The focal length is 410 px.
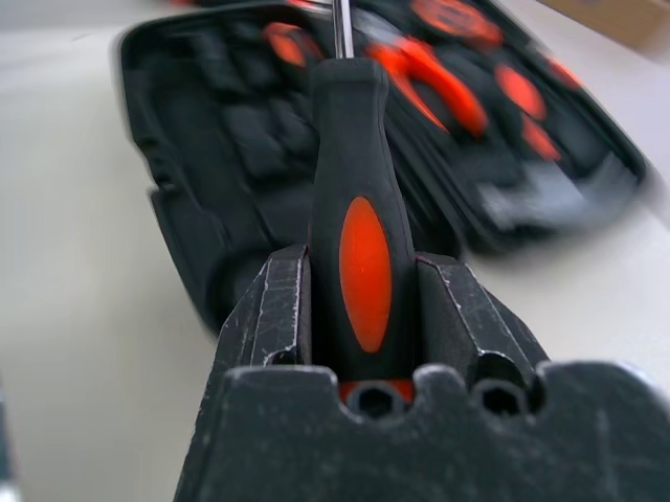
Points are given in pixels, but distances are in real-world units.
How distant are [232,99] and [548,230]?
21.3 centimetres

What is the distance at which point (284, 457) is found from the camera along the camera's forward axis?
0.053 meters

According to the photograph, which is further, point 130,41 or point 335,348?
point 130,41

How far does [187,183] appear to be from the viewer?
0.737 feet

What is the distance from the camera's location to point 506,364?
0.207ft

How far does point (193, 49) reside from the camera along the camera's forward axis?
0.287m

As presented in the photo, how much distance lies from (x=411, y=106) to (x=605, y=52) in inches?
9.77

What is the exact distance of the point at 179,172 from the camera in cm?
22.5

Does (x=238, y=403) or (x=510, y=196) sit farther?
(x=510, y=196)

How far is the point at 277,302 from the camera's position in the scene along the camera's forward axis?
0.229 ft

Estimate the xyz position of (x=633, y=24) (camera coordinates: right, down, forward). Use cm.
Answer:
(27.4, -20.3, 37.8)

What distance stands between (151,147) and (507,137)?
218mm

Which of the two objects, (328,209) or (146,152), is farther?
(146,152)

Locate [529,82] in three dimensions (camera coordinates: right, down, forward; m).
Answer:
(0.142, -0.120, 0.298)

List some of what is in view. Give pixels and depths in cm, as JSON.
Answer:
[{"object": "orange-and-black screwdriver", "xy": [354, 233], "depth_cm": 8.6}]

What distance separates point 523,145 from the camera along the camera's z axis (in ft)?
0.877

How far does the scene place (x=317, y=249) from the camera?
0.289 feet

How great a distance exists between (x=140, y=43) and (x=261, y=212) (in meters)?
0.153
